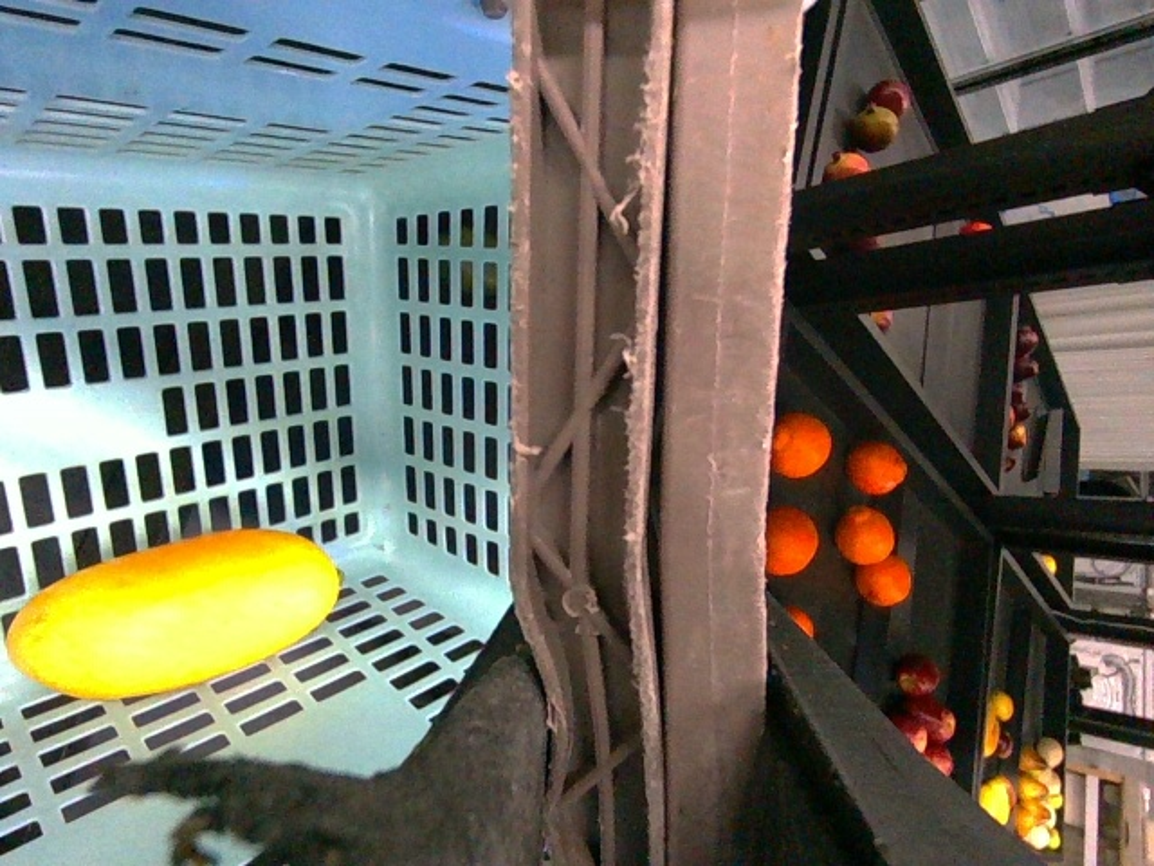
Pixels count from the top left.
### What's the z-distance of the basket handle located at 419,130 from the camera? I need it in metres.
0.262 meters.

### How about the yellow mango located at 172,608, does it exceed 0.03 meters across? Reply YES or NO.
YES.

